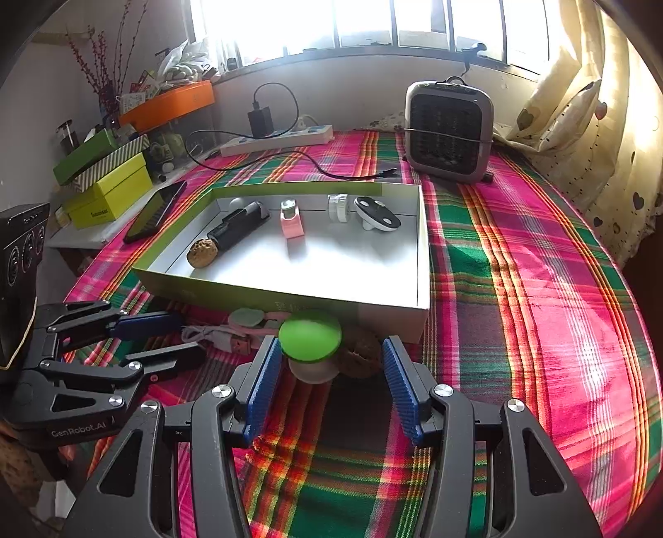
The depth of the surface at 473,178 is 271 mm.
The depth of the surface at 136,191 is 426 mm.
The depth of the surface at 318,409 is 127 mm.
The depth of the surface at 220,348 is 157 mm.
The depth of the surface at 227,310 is 174 mm.
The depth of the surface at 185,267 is 223 mm.
